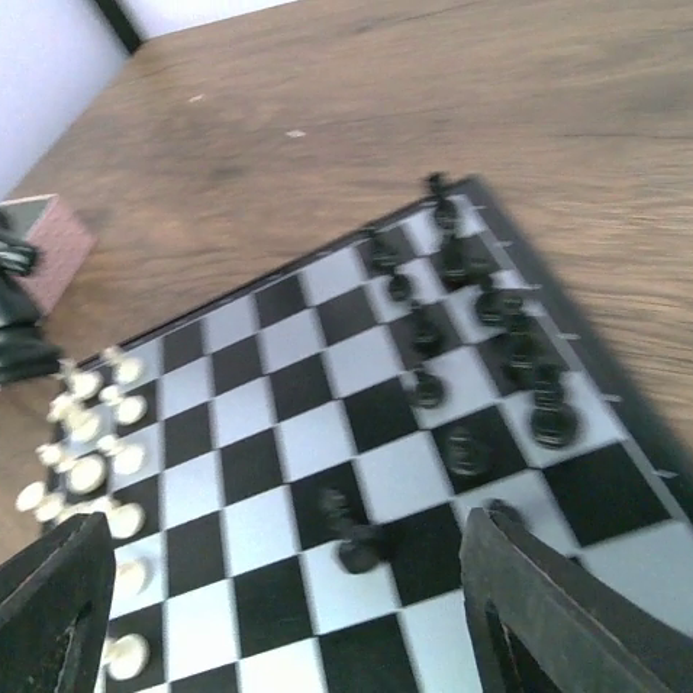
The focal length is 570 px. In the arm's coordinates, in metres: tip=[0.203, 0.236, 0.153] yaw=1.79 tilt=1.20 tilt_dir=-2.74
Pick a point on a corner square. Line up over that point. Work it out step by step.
Corner square: at (274, 621)
Spot straight below the gripper: (453, 685)
Error right in the image ≈ -0.063 m
Error up in the image ≈ 0.026 m
Image right, in the arm's axes = (cos(yaw), sin(yaw)) = (cos(1.79), sin(1.79)) = (-0.217, 0.976)
Image up, in the arm's axes = (-sin(yaw), cos(yaw)) = (-0.976, -0.217)
Move = error right × image right + error up × image up = -0.063 × (-0.217, 0.976) + 0.026 × (-0.976, -0.217) = (-0.012, -0.067) m
Goal = tip + move = (0.203, 0.236) + (-0.012, -0.067) = (0.191, 0.169) m
Distance to move = √((-0.012)² + (-0.067)²) = 0.068 m
Lined up to begin with (within 0.02 m)? 0.068 ≥ 0.02, so no
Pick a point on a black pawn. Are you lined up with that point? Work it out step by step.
Black pawn: at (555, 424)
Spot straight below the gripper: (453, 685)
Error right in the image ≈ 0.054 m
Error up in the image ≈ 0.074 m
Image right, in the arm's axes = (cos(yaw), sin(yaw)) = (cos(1.79), sin(1.79)) = (-0.217, 0.976)
Image up, in the arm's axes = (-sin(yaw), cos(yaw)) = (-0.976, -0.217)
Move = error right × image right + error up × image up = 0.054 × (-0.217, 0.976) + 0.074 × (-0.976, -0.217) = (-0.084, 0.037) m
Goal = tip + move = (0.203, 0.236) + (-0.084, 0.037) = (0.119, 0.273) m
Distance to move = √((-0.084)² + 0.037²) = 0.092 m
Lined up (within 0.02 m)? 0.092 ≥ 0.02, so no
